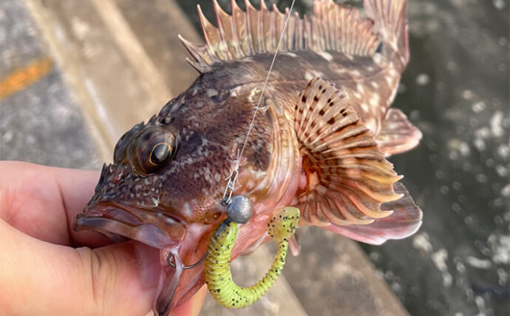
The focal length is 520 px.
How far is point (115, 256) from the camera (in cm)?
13.0
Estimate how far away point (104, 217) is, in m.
0.124
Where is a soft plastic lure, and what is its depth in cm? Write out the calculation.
Pixel: (223, 257)
Edges: (211, 294), (296, 208)
Span in pixels = sqrt((296 - 211)^2 + (294 - 208)^2) = 121 px
Physical span ≈ 3.0 cm
Distance from the camera = focal length * physical span / span in pixels = 520 * 3.0 / 121 = 12.9 cm
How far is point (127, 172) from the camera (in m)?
0.133
